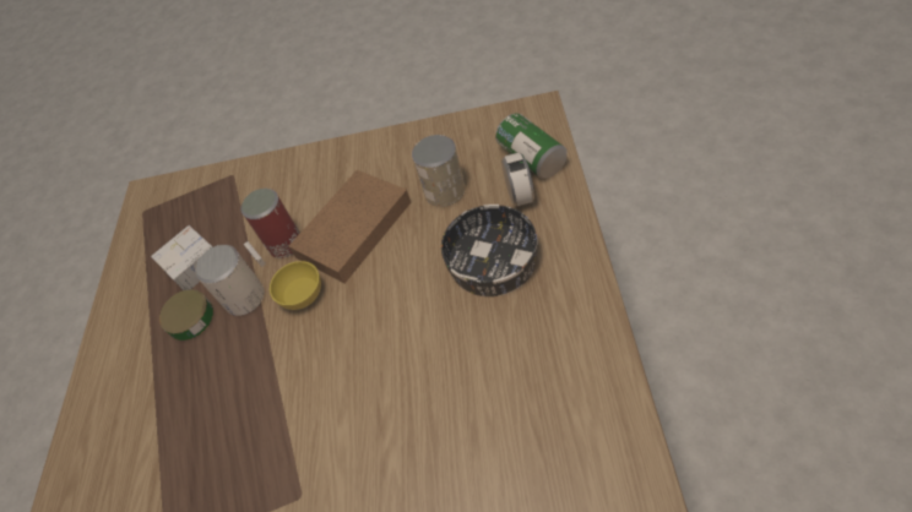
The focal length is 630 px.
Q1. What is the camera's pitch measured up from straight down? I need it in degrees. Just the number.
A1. 37

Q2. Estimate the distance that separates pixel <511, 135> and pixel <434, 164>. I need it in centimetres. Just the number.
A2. 16.5

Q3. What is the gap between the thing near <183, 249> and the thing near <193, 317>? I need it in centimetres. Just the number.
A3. 1.9

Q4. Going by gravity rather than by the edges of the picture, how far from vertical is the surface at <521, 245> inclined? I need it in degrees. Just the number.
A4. 90

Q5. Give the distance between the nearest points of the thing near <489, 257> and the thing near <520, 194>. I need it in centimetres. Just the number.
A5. 2.1

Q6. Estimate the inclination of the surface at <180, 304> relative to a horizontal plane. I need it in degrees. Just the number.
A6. 0

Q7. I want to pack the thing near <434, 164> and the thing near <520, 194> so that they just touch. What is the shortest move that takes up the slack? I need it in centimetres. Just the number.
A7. 7.0

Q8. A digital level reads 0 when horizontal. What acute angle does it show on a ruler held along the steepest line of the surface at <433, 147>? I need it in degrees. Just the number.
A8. 0

